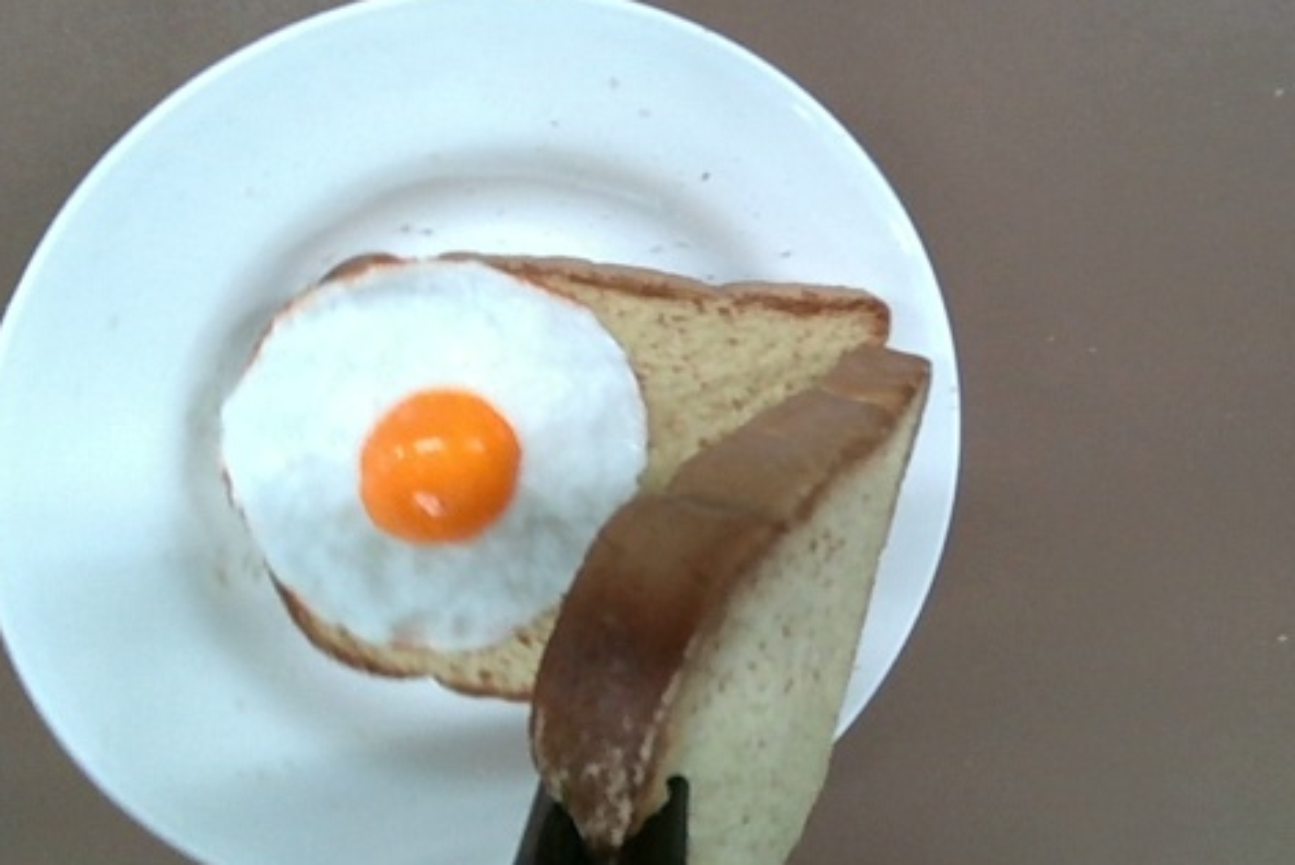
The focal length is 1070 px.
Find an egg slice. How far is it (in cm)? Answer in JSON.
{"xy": [445, 465], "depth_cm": 22.9}
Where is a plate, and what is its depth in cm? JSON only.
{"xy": [105, 616], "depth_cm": 24.1}
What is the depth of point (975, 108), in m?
0.293
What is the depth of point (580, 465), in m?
0.240
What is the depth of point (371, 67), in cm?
22.8
